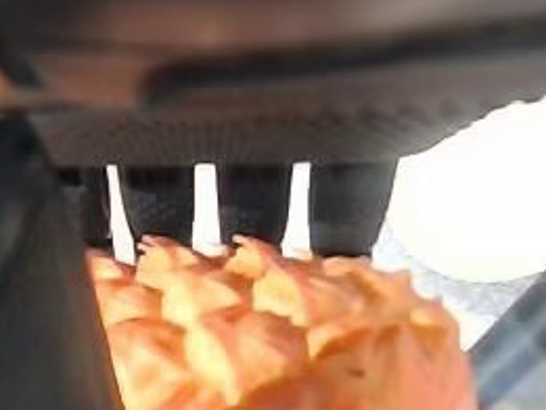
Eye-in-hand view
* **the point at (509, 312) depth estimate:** 0.35 metres
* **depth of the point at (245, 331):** 0.10 metres
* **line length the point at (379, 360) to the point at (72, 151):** 0.06 metres
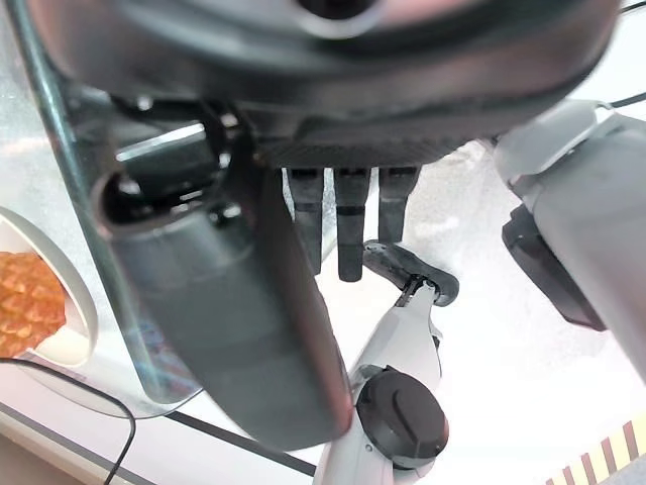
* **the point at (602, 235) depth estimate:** 0.15 metres
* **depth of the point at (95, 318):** 0.28 metres
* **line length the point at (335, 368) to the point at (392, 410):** 0.25 metres
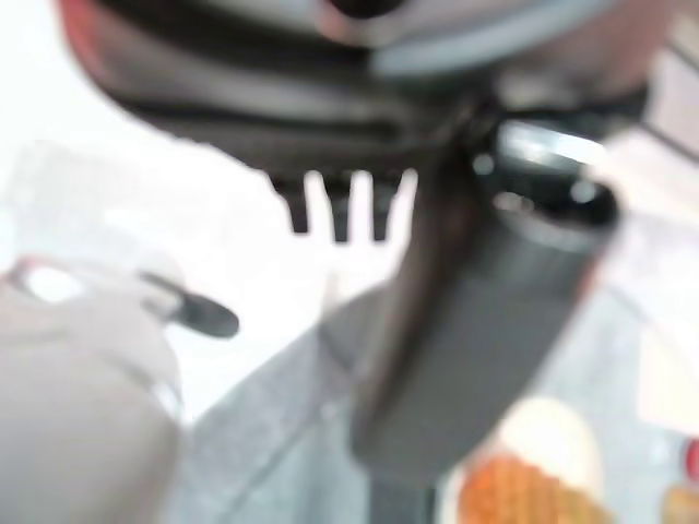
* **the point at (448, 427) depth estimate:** 0.08 metres
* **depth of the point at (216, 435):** 0.25 metres
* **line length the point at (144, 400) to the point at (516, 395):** 0.16 metres
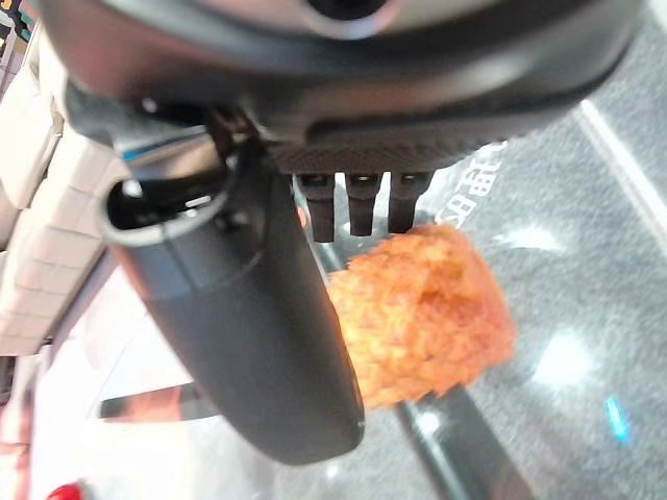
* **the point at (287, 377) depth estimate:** 0.07 metres
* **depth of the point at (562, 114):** 0.06 metres
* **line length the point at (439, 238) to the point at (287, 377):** 0.08 metres
